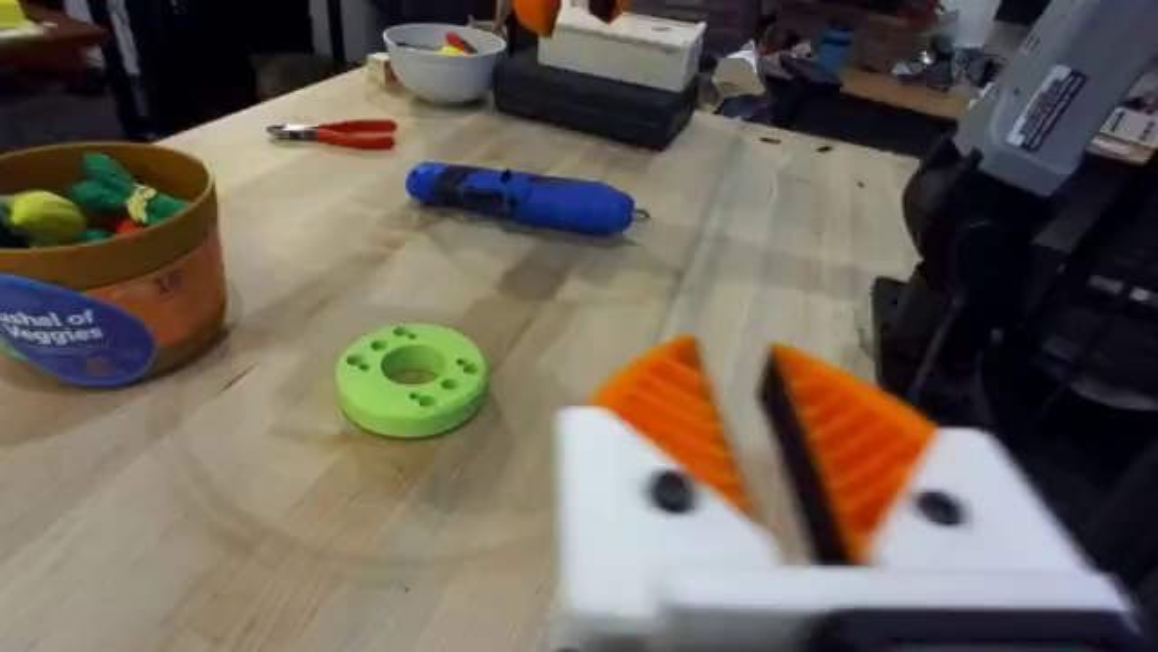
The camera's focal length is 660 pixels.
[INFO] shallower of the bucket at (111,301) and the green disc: bucket
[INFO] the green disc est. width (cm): 8.4
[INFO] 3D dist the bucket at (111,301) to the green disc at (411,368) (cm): 16.2
